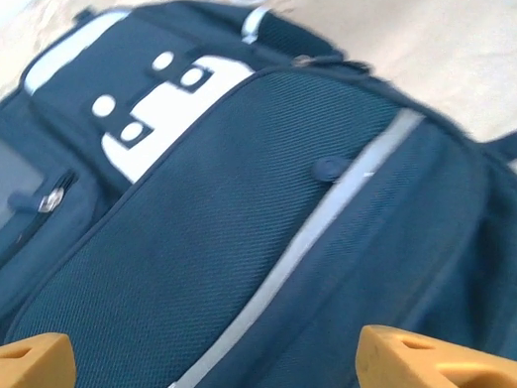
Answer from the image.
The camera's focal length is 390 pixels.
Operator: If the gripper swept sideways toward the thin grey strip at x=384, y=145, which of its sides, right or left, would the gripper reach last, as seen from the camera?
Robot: right
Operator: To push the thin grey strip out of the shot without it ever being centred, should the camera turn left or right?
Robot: left
